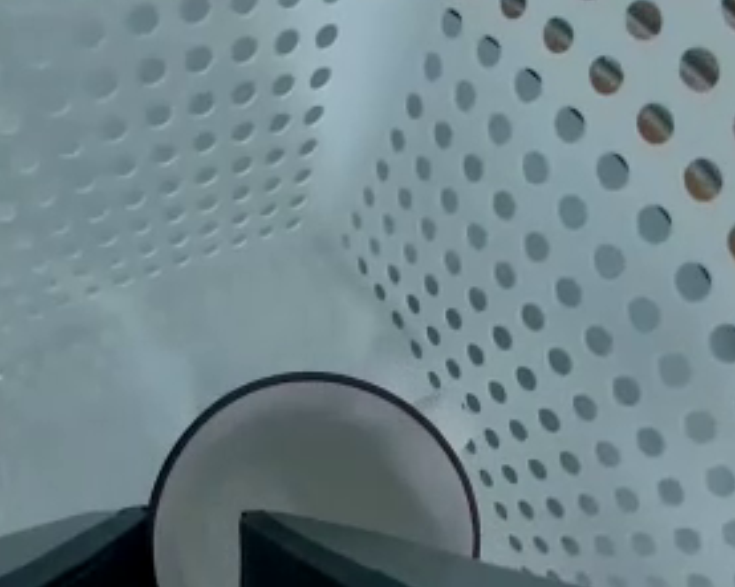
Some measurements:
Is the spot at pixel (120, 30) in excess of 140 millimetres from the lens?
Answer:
nope
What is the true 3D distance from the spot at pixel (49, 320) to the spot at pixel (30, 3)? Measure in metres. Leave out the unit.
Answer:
0.129
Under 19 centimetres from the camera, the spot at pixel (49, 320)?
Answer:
yep
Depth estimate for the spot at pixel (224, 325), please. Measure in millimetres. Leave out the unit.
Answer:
178
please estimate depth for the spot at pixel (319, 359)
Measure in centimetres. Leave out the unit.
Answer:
19.4
